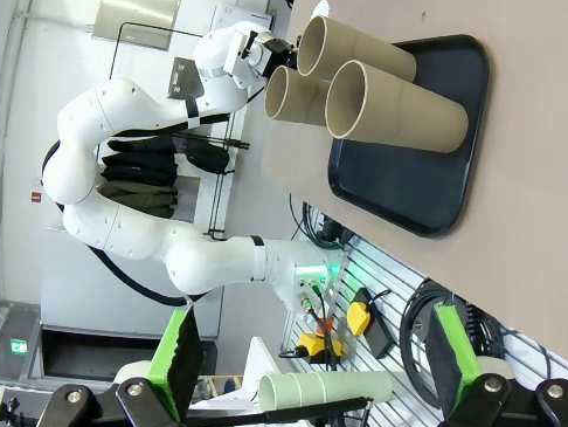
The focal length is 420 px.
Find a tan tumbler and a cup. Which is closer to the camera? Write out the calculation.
Tan tumbler: at (374, 107), depth ~ 41.2 cm
Cup: at (296, 97), depth ~ 62.3 cm
Comparison: 41.2 < 62.3
Answer: tan tumbler
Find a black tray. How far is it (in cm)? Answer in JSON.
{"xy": [413, 188], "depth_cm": 57.1}
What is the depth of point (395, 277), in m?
0.807
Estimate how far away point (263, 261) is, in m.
0.976
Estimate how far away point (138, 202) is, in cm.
380.1
